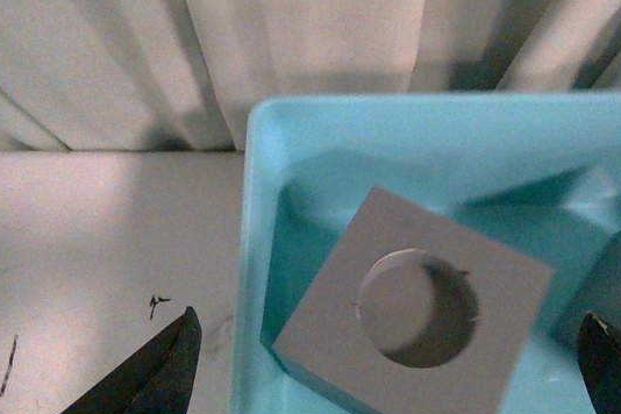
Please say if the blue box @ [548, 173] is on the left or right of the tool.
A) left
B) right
B)
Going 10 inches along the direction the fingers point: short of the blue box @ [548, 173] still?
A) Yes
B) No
B)
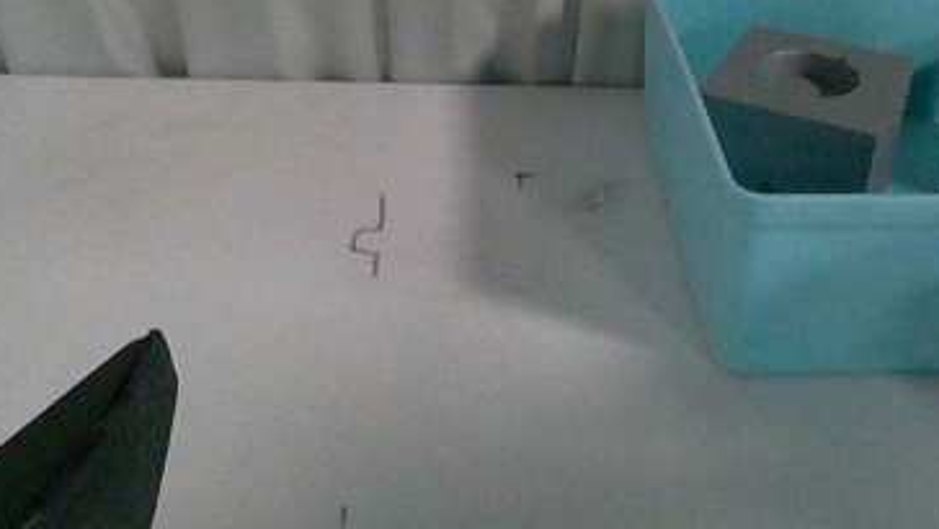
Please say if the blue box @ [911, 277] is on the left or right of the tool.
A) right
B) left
A)
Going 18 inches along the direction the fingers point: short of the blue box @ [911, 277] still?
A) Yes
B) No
B)
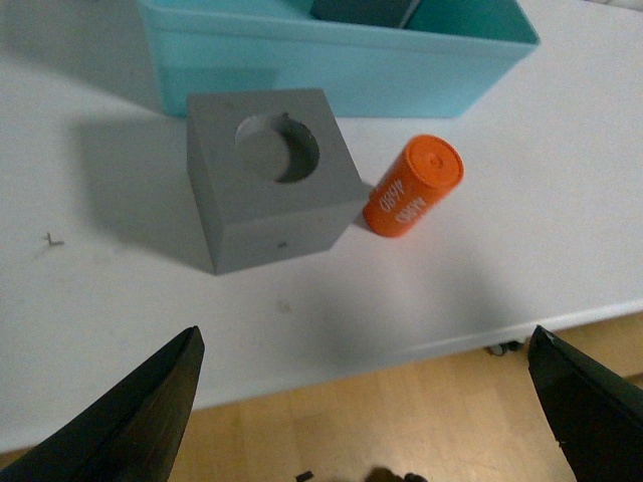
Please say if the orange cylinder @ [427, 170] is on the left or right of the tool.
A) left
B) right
B)
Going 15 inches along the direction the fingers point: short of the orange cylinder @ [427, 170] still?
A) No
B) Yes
A)
